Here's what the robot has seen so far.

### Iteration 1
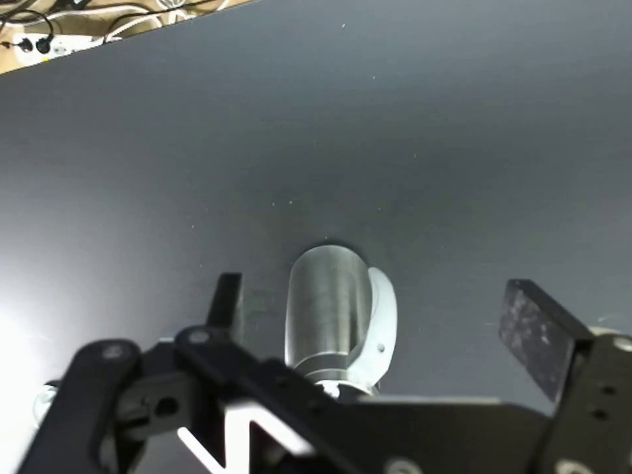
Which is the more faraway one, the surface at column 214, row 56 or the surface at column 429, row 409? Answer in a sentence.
As for the surface at column 214, row 56 and the surface at column 429, row 409, the farther away is the surface at column 214, row 56.


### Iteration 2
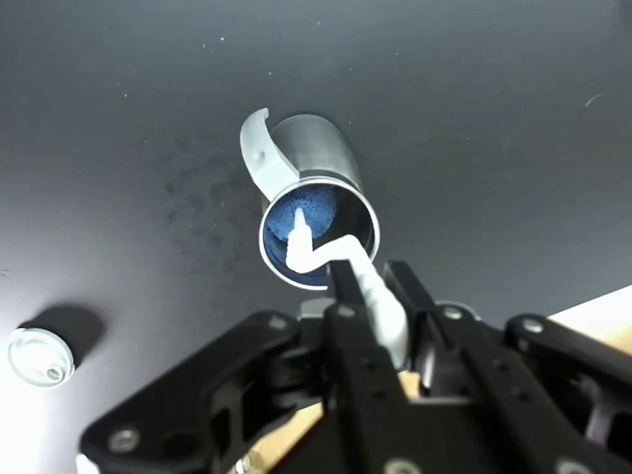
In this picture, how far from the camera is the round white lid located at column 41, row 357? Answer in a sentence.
The range from the camera to the round white lid located at column 41, row 357 is 0.614 m.

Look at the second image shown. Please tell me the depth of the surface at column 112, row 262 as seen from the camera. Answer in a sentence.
From the lens, the surface at column 112, row 262 is about 0.583 m away.

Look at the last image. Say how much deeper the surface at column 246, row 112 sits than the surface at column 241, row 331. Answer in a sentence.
With the surface at column 241, row 331 set to zero depth, the surface at column 246, row 112 sits at 0.411 m.


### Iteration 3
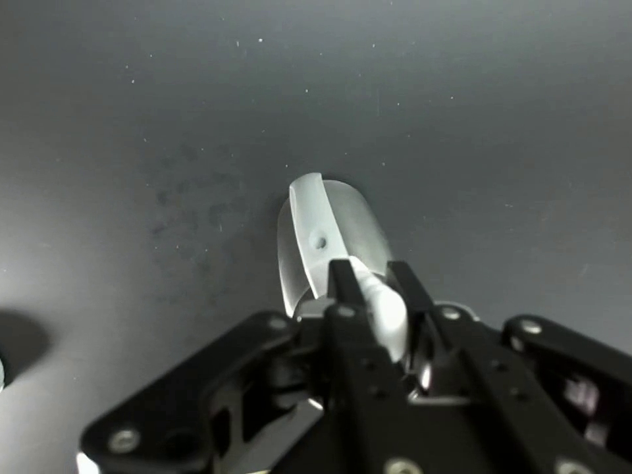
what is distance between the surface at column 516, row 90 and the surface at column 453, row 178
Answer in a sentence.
The distance separating the surface at column 516, row 90 and the surface at column 453, row 178 is roughly 0.095 m.

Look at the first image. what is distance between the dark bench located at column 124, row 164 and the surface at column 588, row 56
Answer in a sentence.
Between the dark bench located at column 124, row 164 and the surface at column 588, row 56, the distance is 0.491 m.

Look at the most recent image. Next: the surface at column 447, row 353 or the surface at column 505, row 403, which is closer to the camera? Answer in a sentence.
In the comparison between the surface at column 447, row 353 and the surface at column 505, row 403, the closer to the camera is the surface at column 505, row 403.


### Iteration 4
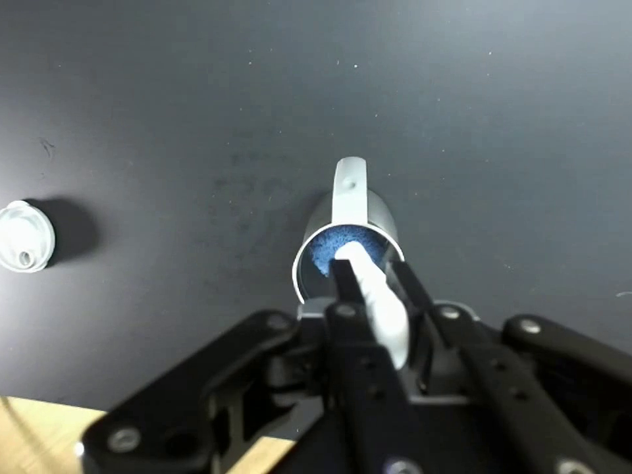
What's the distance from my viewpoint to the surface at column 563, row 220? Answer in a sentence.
The z-distance from the camera to the surface at column 563, row 220 is 0.569 m.

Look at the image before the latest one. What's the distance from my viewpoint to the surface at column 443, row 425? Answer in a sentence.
The distance from the camera to the surface at column 443, row 425 is 0.092 m.

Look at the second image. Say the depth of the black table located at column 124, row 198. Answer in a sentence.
The estimated depth of the black table located at column 124, row 198 from the camera is 0.553 m.

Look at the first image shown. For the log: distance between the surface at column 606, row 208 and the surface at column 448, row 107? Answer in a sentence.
The segment joining the surface at column 606, row 208 and the surface at column 448, row 107 has a length of 0.214 m.

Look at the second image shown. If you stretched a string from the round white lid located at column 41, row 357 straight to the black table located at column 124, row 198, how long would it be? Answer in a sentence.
A straight line from the round white lid located at column 41, row 357 to the black table located at column 124, row 198 would be 0.252 m long.

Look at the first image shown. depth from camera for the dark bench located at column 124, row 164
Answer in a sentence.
The camera sees the dark bench located at column 124, row 164 at a depth of 0.534 m.

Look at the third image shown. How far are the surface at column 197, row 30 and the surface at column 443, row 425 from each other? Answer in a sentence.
The 3D distance between the surface at column 197, row 30 and the surface at column 443, row 425 comes to 0.411 m.

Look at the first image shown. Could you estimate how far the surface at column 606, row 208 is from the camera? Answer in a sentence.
The range from the camera to the surface at column 606, row 208 is 0.553 m.

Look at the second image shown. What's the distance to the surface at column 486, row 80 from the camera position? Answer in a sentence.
The distance from the camera to the surface at column 486, row 80 is 0.533 m.

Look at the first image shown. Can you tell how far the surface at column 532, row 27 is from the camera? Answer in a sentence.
The camera sees the surface at column 532, row 27 at a depth of 0.477 m.

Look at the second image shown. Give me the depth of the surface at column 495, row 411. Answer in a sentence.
Relative to the camera, the surface at column 495, row 411 sits at a depth of 0.088 m.

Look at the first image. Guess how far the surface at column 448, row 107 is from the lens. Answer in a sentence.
The range from the camera to the surface at column 448, row 107 is 0.508 m.

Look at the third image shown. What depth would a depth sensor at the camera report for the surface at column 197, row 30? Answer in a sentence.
In camera coordinates, the surface at column 197, row 30 has a depth of 0.418 m.

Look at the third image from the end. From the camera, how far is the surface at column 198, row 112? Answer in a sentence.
The z-distance from the camera to the surface at column 198, row 112 is 0.522 m.

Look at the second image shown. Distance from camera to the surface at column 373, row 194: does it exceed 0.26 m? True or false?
true

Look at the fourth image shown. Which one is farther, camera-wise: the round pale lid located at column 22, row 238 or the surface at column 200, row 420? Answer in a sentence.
Of the pair the round pale lid located at column 22, row 238 and the surface at column 200, row 420, the one farther out is the round pale lid located at column 22, row 238.

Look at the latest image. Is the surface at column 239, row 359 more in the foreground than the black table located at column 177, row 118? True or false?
true

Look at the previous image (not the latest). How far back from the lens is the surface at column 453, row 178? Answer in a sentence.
The surface at column 453, row 178 has a depth from the camera of 0.486 m.

